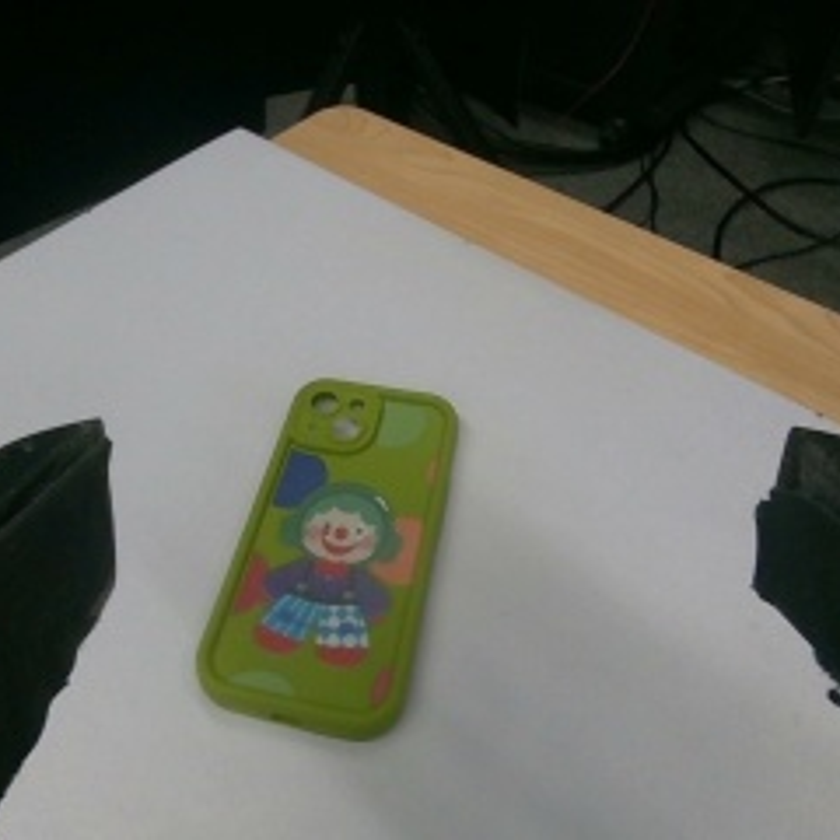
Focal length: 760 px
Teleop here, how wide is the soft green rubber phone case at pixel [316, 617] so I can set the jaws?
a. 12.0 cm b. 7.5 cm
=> b. 7.5 cm
